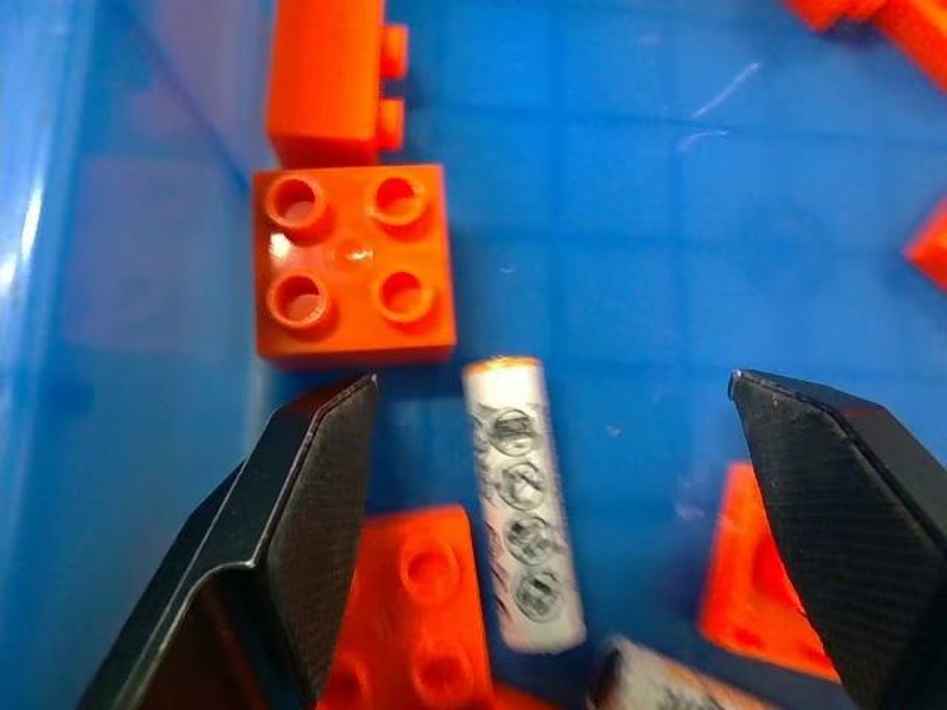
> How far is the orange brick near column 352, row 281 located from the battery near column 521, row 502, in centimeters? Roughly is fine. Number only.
5
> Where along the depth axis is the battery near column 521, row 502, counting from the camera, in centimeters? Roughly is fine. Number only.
10
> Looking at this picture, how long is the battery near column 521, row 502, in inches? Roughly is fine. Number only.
2
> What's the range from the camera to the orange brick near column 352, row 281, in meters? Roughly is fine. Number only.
0.09
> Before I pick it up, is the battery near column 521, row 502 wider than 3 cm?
No.
